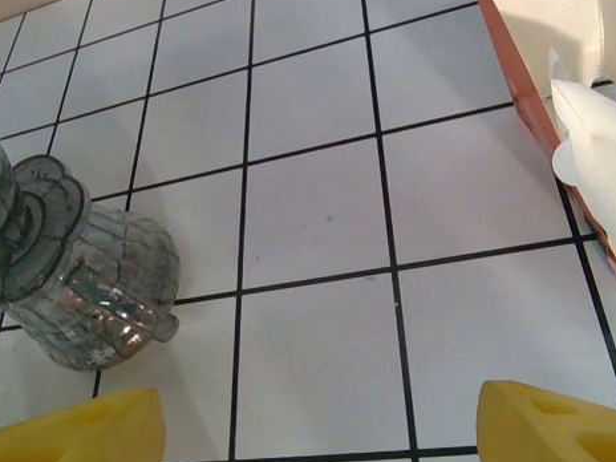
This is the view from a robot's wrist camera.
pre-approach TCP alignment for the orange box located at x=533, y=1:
Right by 4 inches, up by 2 inches.
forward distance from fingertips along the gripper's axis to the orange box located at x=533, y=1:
8 inches.
